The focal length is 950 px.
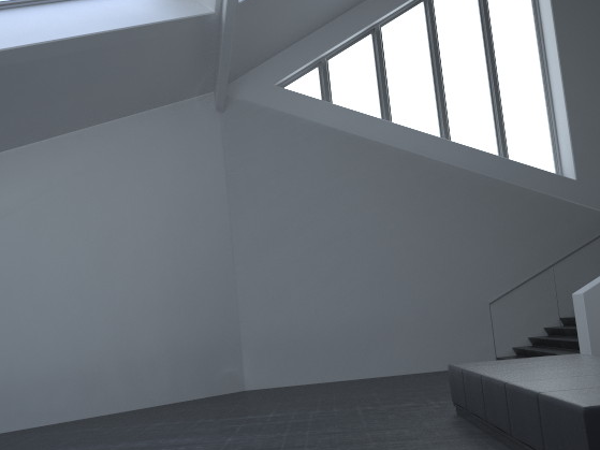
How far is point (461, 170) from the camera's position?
2037 centimetres

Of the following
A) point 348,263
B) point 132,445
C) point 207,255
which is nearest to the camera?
point 132,445

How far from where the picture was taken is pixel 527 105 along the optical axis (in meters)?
21.6

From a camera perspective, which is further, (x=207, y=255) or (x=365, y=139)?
(x=365, y=139)

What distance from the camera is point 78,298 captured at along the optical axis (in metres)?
15.2

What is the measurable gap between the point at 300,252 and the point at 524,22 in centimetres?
763

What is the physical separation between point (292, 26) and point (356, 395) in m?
7.96

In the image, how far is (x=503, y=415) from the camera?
8.13 metres

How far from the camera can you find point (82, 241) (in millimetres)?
15461

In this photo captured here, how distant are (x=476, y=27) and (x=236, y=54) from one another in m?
5.94

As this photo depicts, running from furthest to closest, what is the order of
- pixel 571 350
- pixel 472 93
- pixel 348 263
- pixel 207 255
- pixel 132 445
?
1. pixel 472 93
2. pixel 348 263
3. pixel 207 255
4. pixel 571 350
5. pixel 132 445

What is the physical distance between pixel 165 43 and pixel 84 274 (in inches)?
171

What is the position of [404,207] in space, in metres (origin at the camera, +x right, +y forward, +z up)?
(2.13, 19.95, 0.36)

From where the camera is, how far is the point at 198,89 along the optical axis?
60.9ft

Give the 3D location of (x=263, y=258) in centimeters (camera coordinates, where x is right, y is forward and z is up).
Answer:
(-74, 1905, -66)

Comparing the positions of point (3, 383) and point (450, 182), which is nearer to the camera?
point (3, 383)

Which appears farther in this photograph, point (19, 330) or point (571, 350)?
point (571, 350)

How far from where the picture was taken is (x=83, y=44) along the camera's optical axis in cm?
1462

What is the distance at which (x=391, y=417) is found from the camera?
11.5 m

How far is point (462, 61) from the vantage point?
2138 centimetres

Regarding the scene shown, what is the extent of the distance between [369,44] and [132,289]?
8.09m

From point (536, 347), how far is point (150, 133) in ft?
28.2

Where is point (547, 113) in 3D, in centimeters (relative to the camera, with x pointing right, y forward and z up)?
(545, 2167, 248)
